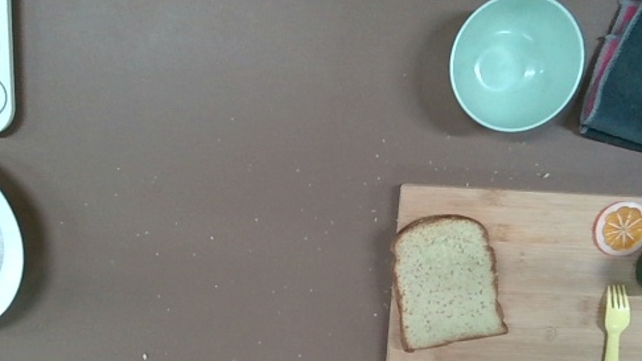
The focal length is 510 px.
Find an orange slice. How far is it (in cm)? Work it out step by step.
Pixel: (624, 222)
Edge pixels: (622, 201), (622, 254)
Span in the image = 254 - 201 = 53 px
Physical span ≈ 5.6 cm
Distance from the camera = focal length · physical span / span in the image = 510 · 5.6 / 53 = 53.9 cm
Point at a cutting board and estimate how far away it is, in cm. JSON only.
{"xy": [554, 273], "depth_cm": 54.8}
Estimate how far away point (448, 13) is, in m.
0.50
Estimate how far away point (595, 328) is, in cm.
56.1
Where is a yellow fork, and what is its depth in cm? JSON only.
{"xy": [618, 315], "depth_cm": 54.5}
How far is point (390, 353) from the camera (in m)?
0.59
